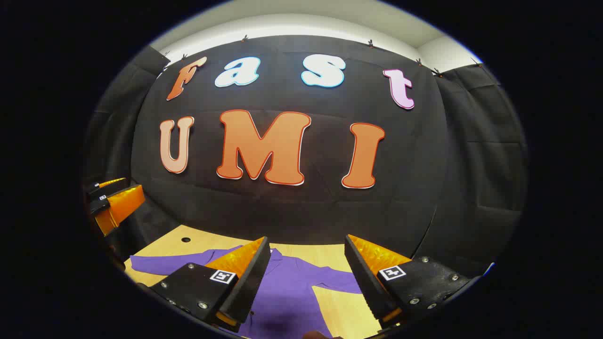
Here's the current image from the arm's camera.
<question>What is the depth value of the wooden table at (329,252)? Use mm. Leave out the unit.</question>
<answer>626</answer>
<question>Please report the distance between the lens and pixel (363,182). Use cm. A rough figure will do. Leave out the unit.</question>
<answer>58</answer>
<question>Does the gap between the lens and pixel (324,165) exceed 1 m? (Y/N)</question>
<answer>N</answer>
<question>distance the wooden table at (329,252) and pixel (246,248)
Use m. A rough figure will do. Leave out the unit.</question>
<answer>0.65</answer>
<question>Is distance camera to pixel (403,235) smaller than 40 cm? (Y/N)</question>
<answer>N</answer>
